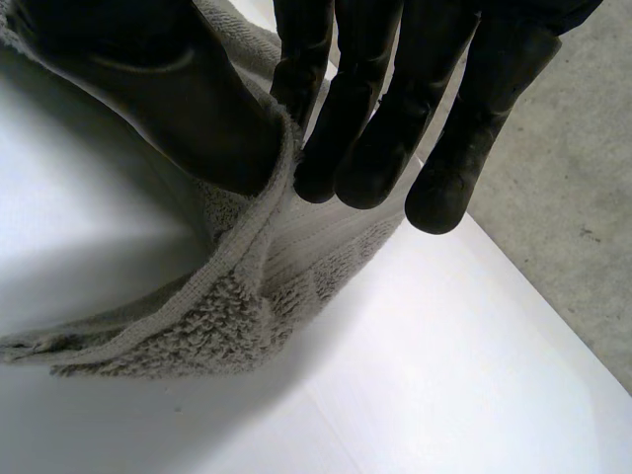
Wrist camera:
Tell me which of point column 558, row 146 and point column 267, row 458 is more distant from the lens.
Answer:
point column 558, row 146
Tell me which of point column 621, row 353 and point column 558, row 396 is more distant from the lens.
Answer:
point column 621, row 353
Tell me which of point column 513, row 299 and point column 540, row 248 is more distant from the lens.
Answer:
point column 540, row 248
